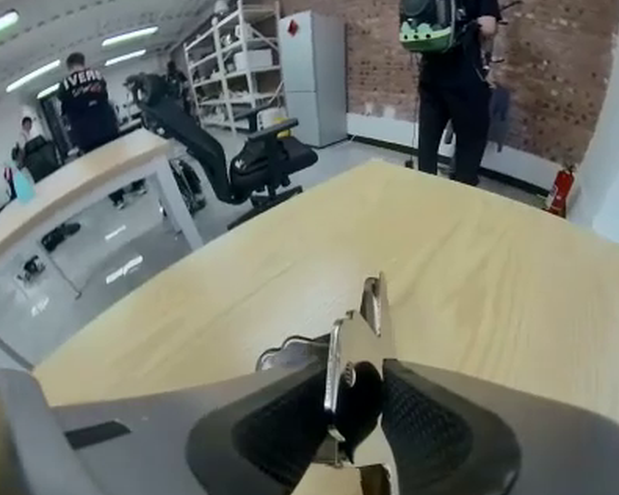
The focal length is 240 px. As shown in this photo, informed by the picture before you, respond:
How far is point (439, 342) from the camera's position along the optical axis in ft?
0.488

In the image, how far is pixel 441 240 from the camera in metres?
0.233

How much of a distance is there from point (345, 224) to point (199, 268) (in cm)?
17.2

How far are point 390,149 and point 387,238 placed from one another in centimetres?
271.8

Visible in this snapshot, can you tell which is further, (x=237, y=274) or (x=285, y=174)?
(x=285, y=174)

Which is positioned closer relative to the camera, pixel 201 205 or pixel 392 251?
pixel 392 251

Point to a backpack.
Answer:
(428,10)

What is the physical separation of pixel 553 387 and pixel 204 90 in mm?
6031

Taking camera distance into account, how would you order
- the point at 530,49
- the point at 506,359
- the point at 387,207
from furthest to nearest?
1. the point at 530,49
2. the point at 387,207
3. the point at 506,359

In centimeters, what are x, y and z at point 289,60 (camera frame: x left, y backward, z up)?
(31.4, -231.3, 210.9)

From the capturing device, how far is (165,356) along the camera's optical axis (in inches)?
7.03

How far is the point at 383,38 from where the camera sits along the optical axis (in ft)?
6.344

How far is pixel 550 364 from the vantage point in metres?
0.108

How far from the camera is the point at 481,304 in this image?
16.3 cm

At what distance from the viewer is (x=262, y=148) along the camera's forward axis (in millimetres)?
1275

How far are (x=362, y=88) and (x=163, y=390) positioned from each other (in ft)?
10.246

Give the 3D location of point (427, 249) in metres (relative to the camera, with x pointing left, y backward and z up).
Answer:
(-0.121, -0.225, -0.003)

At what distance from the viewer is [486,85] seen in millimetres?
963
